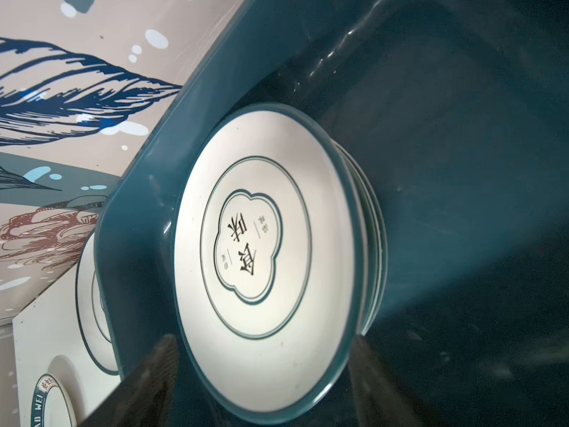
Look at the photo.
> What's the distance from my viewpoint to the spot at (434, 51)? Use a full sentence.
The z-distance from the camera to the spot at (434, 51) is 0.155 m.
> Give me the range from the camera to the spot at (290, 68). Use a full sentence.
The spot at (290, 68) is at a depth of 0.188 m.
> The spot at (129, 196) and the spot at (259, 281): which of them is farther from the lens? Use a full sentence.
Looking at the spot at (129, 196) and the spot at (259, 281), the one further back is the spot at (129, 196).
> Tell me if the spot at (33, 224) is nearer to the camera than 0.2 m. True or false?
false
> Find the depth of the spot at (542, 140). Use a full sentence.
The spot at (542, 140) sits 0.134 m from the camera.
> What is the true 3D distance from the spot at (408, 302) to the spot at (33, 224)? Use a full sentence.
The estimated distance from the spot at (33, 224) to the spot at (408, 302) is 0.416 m.
